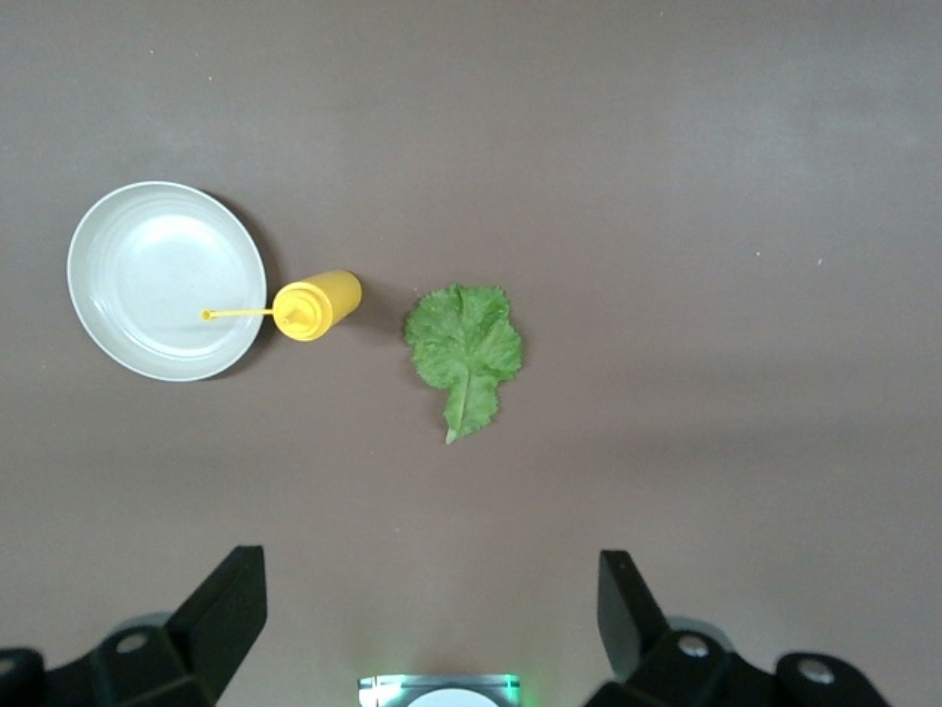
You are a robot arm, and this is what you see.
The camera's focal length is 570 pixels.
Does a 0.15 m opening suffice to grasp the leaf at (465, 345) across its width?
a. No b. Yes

b.

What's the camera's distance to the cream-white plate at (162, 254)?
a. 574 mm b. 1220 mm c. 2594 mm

a.

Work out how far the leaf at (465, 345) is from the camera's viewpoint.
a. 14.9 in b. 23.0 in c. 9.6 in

b.

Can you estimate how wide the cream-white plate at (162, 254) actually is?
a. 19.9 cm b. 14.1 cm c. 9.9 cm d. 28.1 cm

a.

